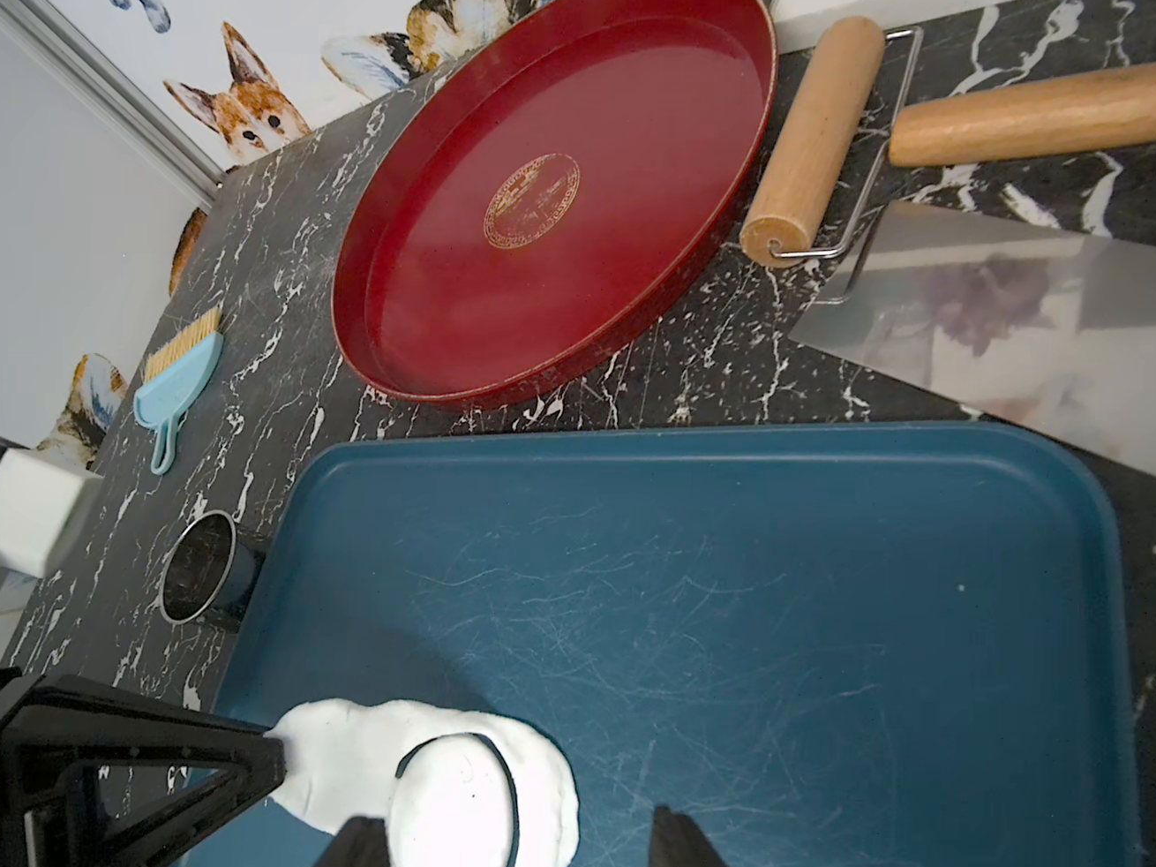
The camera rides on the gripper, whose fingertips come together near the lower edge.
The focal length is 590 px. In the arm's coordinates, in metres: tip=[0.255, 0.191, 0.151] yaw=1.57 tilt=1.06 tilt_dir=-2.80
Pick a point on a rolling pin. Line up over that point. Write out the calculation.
Rolling pin: at (1056, 116)
Where the gripper would land: (724, 851)
Gap right in the picture ≈ 0.156 m
Gap up in the picture ≈ 0.218 m
Picture right, in the arm's axes = (cos(yaw), sin(yaw)) = (cos(1.57), sin(1.57)) = (0.001, 1.000)
Picture up, in the arm's axes = (-sin(yaw), cos(yaw)) = (-1.000, 0.001)
Move = gap right × picture right + gap up × picture up = 0.156 × (0.001, 1.000) + 0.218 × (-1.000, 0.001) = (-0.218, 0.156) m
Goal = tip + move = (0.255, 0.191) + (-0.218, 0.156) = (0.037, 0.347) m
Length of the move = √((-0.218)² + 0.156²) = 0.268 m
Already lined up (within 0.02 m)? 0.268 ≥ 0.02, so no
